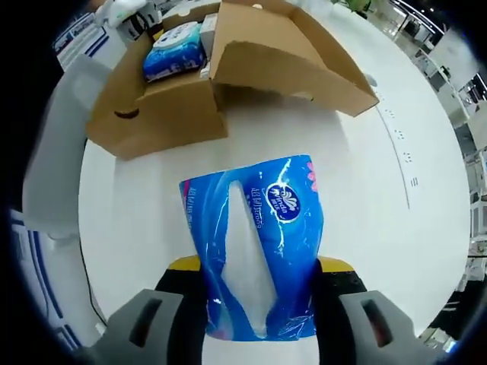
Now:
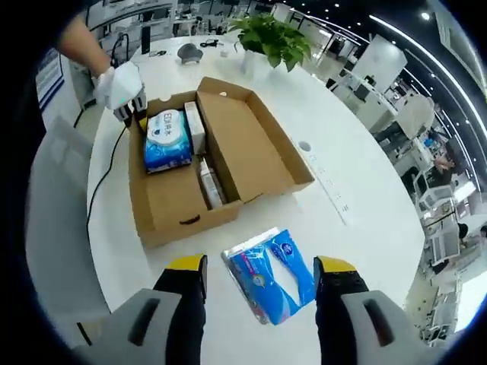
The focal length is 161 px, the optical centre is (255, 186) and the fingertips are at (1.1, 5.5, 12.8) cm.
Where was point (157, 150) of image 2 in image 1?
[158, 54]
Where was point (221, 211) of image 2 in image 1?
[164, 96]
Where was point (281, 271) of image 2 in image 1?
[243, 248]
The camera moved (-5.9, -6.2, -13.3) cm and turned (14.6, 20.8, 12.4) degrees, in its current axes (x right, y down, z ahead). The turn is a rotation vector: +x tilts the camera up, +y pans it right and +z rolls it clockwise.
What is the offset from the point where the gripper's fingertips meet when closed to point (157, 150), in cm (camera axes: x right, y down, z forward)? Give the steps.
Match in image 1: (158, 54)
Lens distortion: too large to triangulate
Depth by eye ≈ 25.5 cm
Right of the camera ≈ -18.3 cm
Down from the camera ≈ -6.8 cm
Offset = (right, down, depth) - fingertips = (-18.3, -6.8, 25.5) - (1.1, 5.5, 12.8) = (-19.4, -12.3, 12.7) cm
Between the fingers? no
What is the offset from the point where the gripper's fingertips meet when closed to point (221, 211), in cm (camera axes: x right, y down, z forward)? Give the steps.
Match in image 1: (164, 96)
Lens distortion: too large to triangulate
Depth by eye ≈ 20.4 cm
Right of the camera ≈ -4.5 cm
Down from the camera ≈ 3.2 cm
Offset = (right, down, depth) - fingertips = (-4.5, 3.2, 20.4) - (1.1, 5.5, 12.8) = (-5.6, -2.3, 7.6) cm
Between the fingers? no
